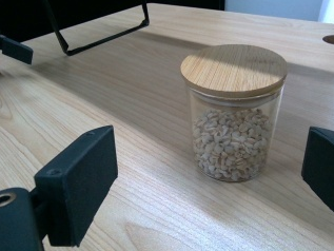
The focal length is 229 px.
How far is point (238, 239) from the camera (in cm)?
14.1
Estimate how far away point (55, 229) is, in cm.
6.6
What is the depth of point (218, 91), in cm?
12.5
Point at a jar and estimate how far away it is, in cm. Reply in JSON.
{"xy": [233, 116], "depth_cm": 13.5}
